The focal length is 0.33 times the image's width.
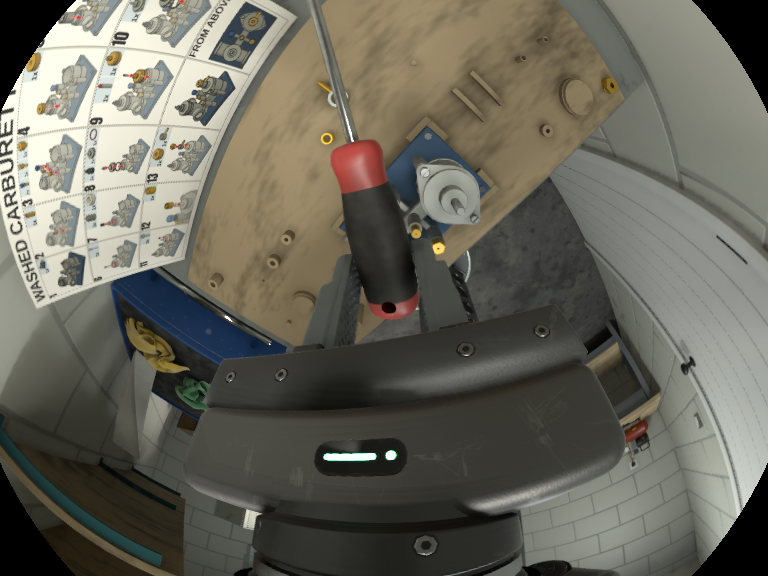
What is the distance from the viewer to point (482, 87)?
20.0cm

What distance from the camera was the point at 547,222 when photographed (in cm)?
120.3

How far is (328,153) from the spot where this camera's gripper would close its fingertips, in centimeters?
18.7

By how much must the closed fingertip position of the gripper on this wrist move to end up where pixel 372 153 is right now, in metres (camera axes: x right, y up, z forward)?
(-0.006, 0.045, -0.046)

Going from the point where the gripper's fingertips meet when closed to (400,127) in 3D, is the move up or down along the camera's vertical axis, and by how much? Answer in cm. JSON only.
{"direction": "up", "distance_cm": 15.9}

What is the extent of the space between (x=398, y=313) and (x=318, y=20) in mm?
170

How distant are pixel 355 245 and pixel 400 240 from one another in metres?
0.023

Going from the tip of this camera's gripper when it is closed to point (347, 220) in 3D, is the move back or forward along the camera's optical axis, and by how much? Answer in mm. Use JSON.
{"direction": "back", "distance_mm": 28}

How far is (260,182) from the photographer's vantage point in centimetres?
28.0

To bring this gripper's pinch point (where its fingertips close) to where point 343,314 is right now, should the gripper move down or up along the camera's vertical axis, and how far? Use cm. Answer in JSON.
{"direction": "down", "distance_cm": 2.8}

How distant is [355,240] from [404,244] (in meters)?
0.025

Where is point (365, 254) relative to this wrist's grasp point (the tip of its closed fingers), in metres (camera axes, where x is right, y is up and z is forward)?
(-0.010, 0.001, -0.022)

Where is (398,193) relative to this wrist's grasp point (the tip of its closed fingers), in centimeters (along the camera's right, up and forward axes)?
(1.4, 8.4, 10.5)

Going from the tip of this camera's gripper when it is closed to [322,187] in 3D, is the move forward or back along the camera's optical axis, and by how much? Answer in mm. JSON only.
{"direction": "forward", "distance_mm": 134}

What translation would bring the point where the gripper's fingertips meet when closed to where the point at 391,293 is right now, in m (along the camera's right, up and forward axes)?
(0.003, -0.020, -0.012)

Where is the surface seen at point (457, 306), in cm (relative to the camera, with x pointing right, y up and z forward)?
(2.7, -0.7, 8.9)

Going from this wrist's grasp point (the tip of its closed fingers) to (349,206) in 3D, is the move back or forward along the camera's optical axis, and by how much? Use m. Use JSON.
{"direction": "back", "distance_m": 0.032}

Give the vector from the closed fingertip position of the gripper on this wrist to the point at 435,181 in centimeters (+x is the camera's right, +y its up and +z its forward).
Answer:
(4.4, 7.6, 5.4)

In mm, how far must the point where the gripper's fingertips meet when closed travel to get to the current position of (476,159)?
200

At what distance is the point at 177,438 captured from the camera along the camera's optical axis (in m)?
1.754
